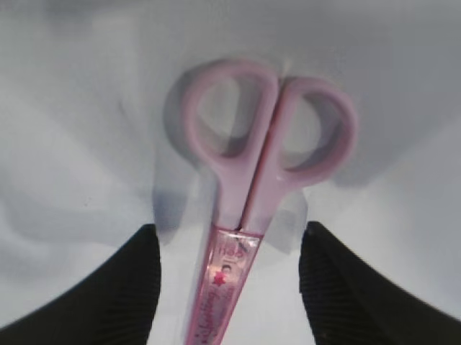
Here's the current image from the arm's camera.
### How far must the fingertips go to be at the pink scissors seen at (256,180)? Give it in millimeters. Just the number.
24

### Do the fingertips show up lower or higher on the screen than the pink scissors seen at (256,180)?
lower

